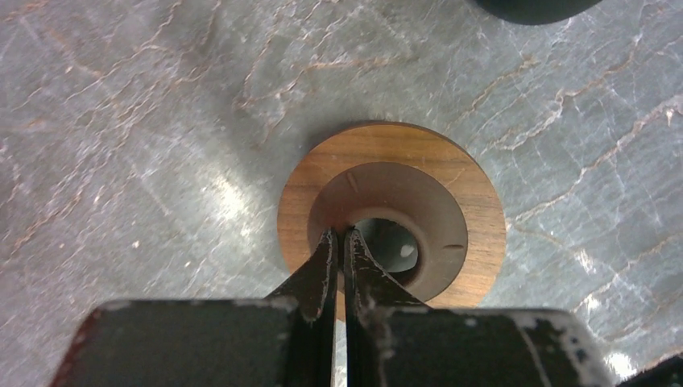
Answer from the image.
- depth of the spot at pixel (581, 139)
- 7.1 inches
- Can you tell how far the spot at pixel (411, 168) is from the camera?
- 5.4 inches
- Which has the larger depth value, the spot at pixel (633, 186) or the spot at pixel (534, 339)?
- The spot at pixel (633, 186)
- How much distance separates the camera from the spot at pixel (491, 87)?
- 6.7 inches
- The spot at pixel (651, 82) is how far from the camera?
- 7.0 inches
